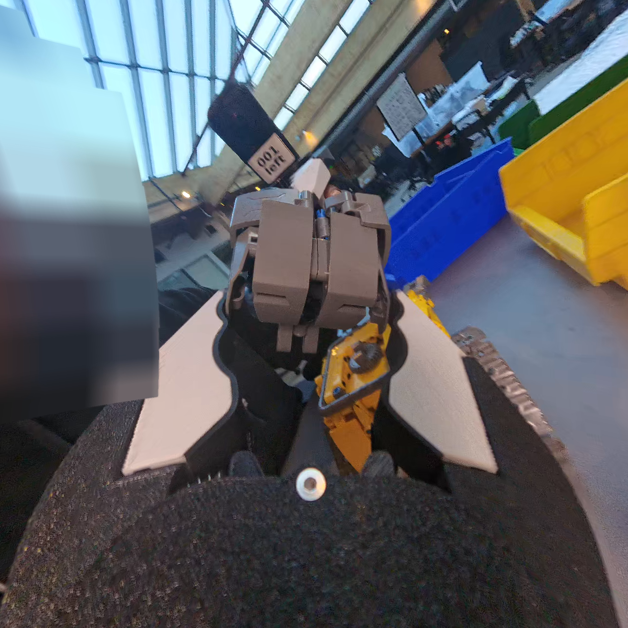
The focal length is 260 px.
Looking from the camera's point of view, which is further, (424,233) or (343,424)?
(424,233)

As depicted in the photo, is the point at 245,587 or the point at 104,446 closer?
the point at 245,587

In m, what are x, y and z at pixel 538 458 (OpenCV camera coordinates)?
(0.051, 0.033, 0.060)

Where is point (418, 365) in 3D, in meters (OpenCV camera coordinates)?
(0.034, 0.017, 0.085)

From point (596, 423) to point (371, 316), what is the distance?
0.17m

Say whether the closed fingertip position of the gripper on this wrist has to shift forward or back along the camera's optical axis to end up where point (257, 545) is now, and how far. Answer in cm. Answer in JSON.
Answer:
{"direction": "back", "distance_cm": 10.9}

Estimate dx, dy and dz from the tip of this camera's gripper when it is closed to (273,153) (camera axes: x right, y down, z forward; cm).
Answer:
(-4.0, -14.3, 10.7)

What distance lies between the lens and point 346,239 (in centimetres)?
11.7

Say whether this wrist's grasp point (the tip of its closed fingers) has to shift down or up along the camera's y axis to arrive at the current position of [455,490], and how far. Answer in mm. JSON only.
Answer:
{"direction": "down", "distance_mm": 51}

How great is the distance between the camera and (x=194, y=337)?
96 mm

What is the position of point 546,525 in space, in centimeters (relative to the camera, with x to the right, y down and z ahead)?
(4.4, 4.0, 4.9)

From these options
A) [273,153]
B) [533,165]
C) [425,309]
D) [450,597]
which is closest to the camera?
[450,597]

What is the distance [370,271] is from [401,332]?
0.03m

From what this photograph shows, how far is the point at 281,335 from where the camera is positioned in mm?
145

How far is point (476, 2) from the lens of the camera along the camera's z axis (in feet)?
15.58

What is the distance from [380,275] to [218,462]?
0.10m

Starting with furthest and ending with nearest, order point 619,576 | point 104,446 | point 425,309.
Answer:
point 425,309, point 619,576, point 104,446

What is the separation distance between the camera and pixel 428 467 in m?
0.06

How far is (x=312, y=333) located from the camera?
0.15 metres

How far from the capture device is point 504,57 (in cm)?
482.6

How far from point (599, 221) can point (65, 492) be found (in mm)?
305

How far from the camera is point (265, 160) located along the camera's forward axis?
0.859 ft

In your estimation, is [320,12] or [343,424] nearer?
[343,424]

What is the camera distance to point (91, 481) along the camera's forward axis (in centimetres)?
5.5

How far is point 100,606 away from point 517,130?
0.82 meters

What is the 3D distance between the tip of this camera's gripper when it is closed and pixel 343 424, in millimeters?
100

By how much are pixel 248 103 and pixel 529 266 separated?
36.0cm
